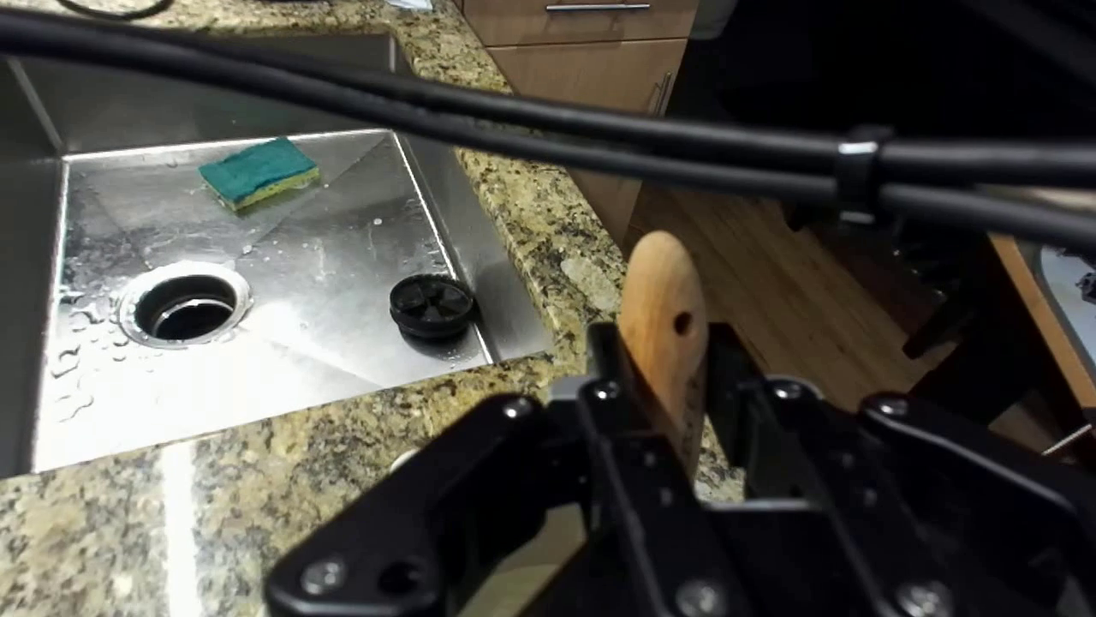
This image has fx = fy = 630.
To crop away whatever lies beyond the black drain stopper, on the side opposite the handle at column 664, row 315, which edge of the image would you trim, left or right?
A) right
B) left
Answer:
B
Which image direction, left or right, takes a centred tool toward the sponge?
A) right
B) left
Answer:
B
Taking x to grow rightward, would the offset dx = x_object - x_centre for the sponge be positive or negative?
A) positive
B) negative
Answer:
B
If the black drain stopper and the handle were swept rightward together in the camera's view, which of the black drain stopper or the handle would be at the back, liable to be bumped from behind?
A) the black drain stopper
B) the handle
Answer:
A
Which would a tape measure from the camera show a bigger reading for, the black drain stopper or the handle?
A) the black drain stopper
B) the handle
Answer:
A
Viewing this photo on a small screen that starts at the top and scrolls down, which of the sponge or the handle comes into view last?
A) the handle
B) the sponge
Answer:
A
